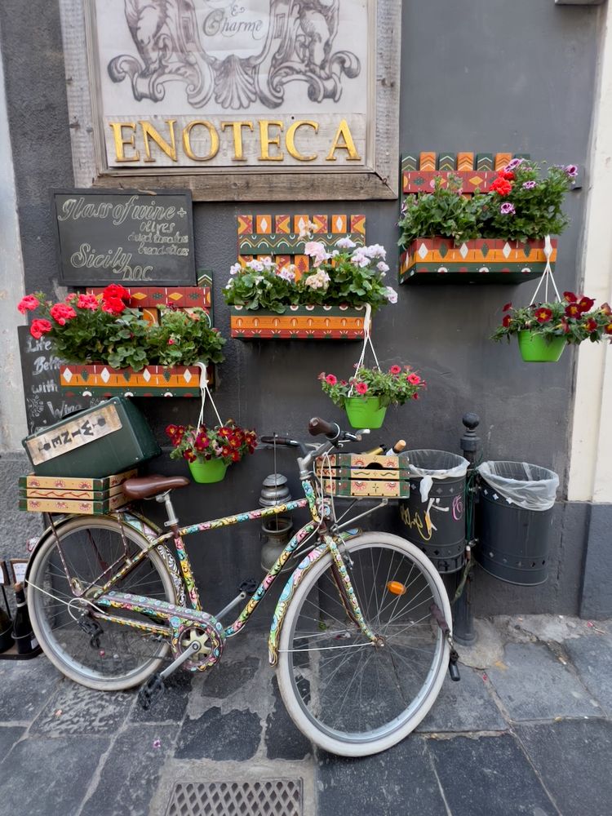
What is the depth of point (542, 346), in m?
2.38
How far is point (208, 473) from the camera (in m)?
2.47
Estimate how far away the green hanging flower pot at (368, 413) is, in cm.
229.7
